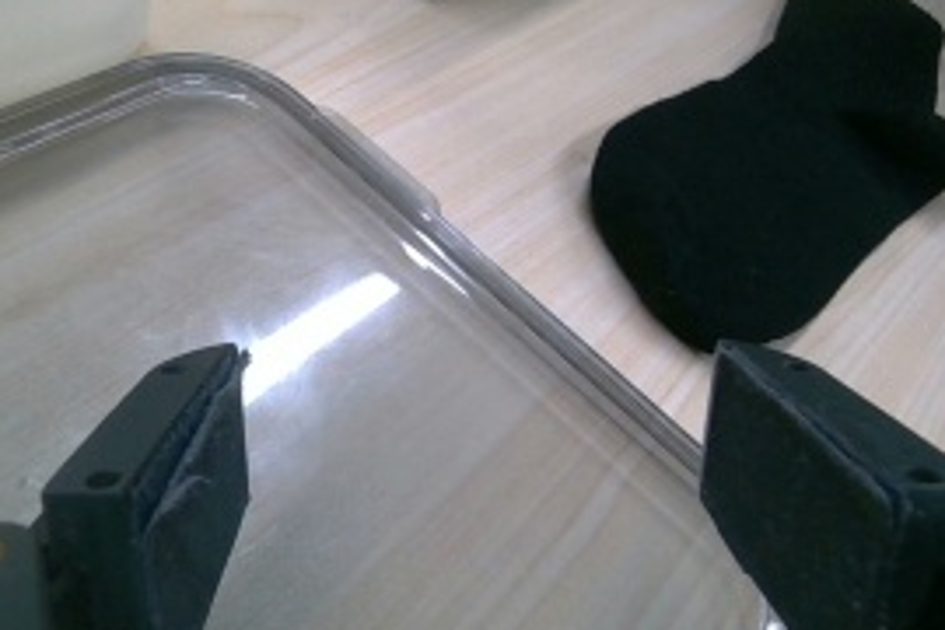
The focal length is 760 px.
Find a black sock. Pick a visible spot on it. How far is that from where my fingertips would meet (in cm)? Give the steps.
Where the fingertips would meet: pixel (468, 397), depth: about 11.4 cm
Black sock: pixel (782, 190), depth: about 24.4 cm
Ahead = object depth - fingertip depth = 24.4 - 11.4 = 13.0 cm
Right of the fingertips: about 11.3 cm
Down from the fingertips: about -5.8 cm
Distance = sqrt(ahead^2 + right^2 + down^2) = sqrt(13.0^2 + 11.3^2 + (-5.8)^2) = 18.2 cm
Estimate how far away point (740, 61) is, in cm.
29.2
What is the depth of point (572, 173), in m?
0.225
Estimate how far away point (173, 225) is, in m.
0.171
